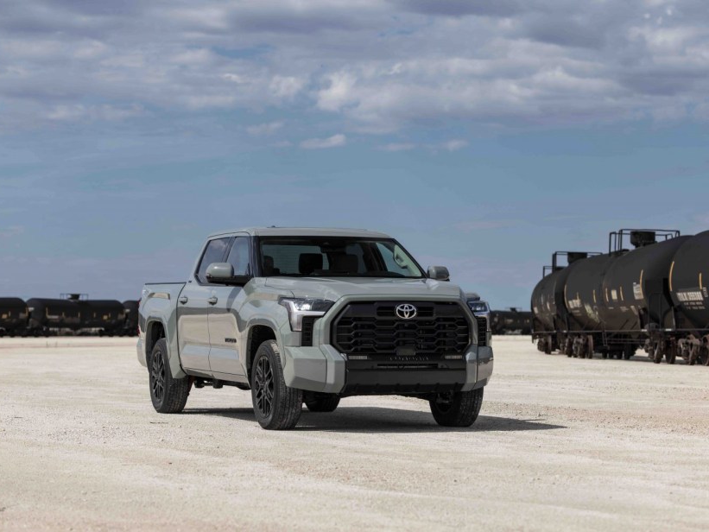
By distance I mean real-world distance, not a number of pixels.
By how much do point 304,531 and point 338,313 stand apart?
18.6ft

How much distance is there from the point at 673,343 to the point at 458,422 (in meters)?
25.4

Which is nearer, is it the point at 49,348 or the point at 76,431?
the point at 76,431

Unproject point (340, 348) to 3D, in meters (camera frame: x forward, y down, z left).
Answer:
(12.82, 0.86, 0.14)

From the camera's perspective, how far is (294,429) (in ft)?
44.8

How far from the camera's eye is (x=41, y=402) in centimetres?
1859

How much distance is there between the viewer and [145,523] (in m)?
7.50

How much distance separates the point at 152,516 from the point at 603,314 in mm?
36710

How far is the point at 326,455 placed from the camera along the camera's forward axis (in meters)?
11.2

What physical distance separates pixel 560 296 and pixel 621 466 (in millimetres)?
39326

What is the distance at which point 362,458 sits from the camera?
11.0 metres

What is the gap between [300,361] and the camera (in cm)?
1270

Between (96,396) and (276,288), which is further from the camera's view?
(96,396)

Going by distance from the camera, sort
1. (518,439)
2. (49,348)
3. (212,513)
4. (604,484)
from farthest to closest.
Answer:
(49,348) → (518,439) → (604,484) → (212,513)

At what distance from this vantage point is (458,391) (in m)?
13.7

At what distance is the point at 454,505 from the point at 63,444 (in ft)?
17.5

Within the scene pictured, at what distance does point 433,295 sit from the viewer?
43.2ft

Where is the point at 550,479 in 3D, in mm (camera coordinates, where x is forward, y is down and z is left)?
(9531, 1658, -1521)

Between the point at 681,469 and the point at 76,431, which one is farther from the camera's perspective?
the point at 76,431

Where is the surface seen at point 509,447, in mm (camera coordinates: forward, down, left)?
(11914, 1763, -1499)

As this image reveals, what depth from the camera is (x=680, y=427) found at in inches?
568

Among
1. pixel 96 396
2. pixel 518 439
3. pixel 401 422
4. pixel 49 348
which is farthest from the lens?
pixel 49 348

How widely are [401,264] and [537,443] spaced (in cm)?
323
